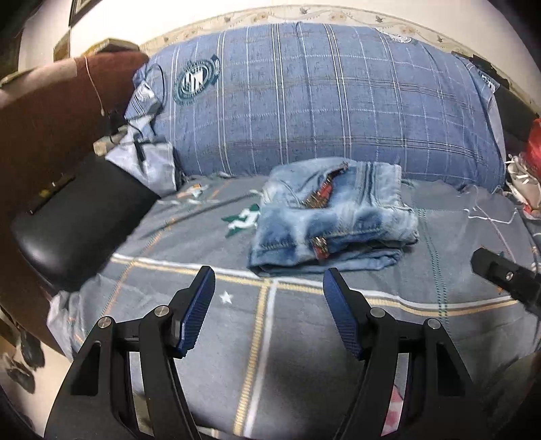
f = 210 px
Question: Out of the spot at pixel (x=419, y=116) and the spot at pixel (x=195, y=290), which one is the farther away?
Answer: The spot at pixel (x=419, y=116) is further away.

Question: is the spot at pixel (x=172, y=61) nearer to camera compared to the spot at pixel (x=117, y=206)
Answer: no

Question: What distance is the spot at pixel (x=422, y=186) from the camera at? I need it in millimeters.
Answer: Looks like 399 mm.

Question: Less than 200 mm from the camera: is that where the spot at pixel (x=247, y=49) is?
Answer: no

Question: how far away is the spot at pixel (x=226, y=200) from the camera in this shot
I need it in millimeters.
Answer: It's about 423 mm away.

